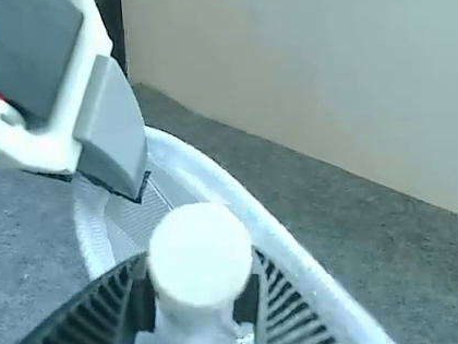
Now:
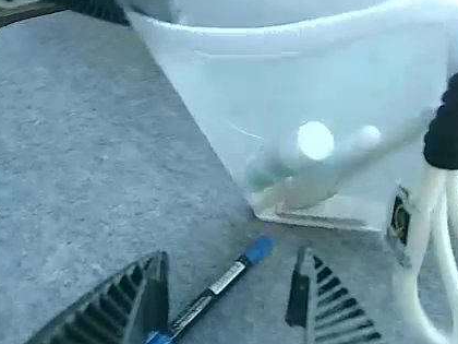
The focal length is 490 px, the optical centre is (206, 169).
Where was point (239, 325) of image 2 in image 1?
out of view
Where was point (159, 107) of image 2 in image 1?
hidden
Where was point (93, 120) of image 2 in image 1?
[15, 237]
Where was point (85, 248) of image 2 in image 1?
out of view
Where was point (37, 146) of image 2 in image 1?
out of view
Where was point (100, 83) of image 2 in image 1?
[26, 197]
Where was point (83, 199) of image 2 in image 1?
out of view
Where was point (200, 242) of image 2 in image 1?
out of view
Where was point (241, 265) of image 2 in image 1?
out of view
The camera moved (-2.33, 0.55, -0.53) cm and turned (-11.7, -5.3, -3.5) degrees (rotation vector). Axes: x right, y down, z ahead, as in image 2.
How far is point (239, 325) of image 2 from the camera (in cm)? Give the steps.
In image 1: out of view, so can't triangulate
Estimated depth ≈ 29.6 cm
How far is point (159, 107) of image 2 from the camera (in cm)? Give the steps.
In image 1: hidden, so can't triangulate
Estimated depth ≈ 48.5 cm
